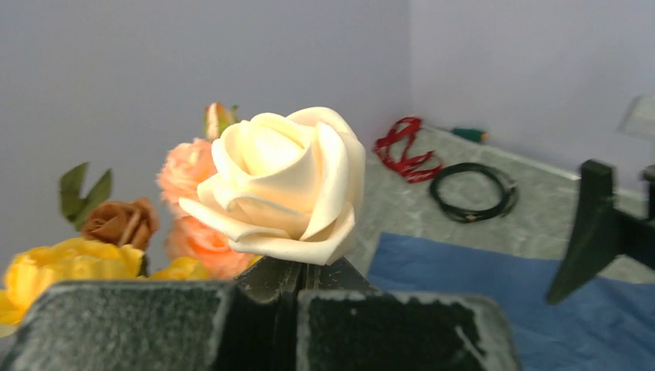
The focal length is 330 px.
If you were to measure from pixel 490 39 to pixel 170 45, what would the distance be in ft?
1.97

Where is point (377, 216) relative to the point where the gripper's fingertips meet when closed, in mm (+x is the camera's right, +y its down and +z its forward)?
(115, 46, 572)

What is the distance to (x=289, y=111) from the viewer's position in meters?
0.60

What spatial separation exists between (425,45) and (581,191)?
2.021 ft

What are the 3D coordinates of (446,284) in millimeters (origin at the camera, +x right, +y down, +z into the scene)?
(213, 172, 589)

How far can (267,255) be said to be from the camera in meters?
0.10

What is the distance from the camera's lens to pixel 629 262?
21.79 inches

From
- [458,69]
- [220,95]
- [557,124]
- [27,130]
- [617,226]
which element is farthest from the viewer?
[458,69]

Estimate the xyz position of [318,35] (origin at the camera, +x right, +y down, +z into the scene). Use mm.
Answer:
(-14, -268, 585)

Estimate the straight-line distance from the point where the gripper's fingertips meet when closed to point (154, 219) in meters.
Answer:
0.13

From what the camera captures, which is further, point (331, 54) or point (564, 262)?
point (331, 54)

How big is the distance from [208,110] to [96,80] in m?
0.23

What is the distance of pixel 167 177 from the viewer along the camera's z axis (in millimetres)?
262

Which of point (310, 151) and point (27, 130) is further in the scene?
point (27, 130)

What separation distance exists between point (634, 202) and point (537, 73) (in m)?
0.30

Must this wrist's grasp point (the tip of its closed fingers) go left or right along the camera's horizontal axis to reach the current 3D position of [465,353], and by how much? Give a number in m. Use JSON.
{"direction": "right", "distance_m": 0.019}

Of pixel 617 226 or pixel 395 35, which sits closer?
pixel 617 226

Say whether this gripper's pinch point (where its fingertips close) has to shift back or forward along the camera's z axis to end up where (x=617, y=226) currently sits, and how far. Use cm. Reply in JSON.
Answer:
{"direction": "forward", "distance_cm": 11.4}

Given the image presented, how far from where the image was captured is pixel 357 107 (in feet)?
2.44

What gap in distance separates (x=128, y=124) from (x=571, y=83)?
752 millimetres

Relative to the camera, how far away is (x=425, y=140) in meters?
0.85

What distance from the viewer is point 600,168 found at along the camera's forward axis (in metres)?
0.24

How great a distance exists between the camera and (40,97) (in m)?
0.35

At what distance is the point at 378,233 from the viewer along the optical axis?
69.2 cm

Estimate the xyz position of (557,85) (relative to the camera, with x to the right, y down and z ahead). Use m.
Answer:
(0.450, -0.199, 0.643)

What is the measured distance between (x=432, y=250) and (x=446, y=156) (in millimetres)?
268

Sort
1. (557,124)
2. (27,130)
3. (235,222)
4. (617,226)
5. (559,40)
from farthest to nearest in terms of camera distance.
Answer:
(557,124) > (559,40) > (27,130) > (617,226) > (235,222)
